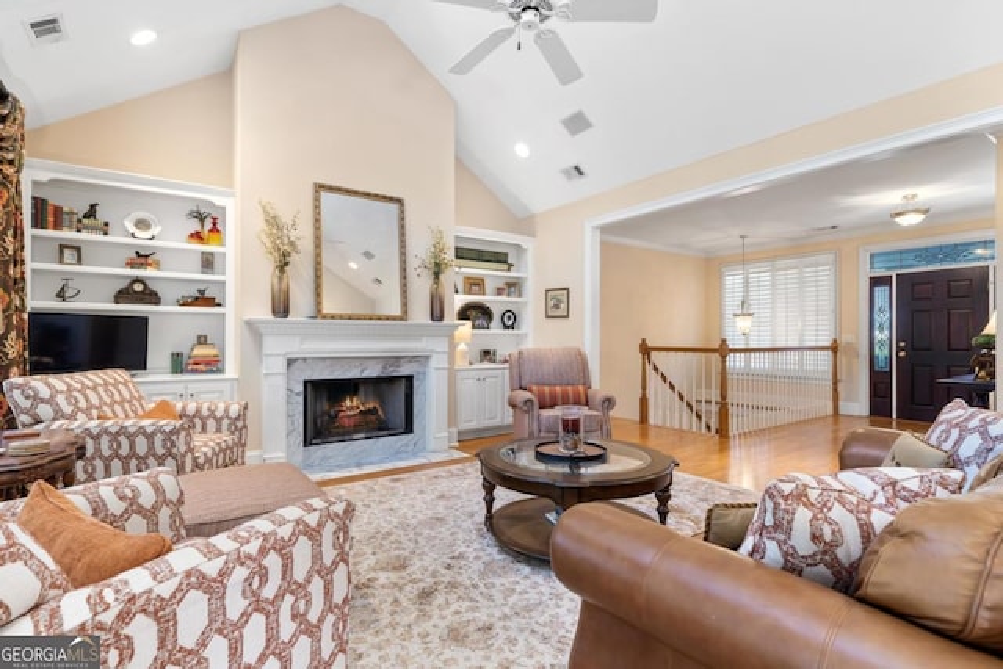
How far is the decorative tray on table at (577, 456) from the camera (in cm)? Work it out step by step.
Opposite edges: (535, 452), (606, 452)
True size ≈ 39.5 cm
Size in the image = 606 - 535 = 71 px
Focal length ≈ 500 px
Depth = focal length · true size / size in the image = 500 · 39.5 / 71 = 278.2 cm
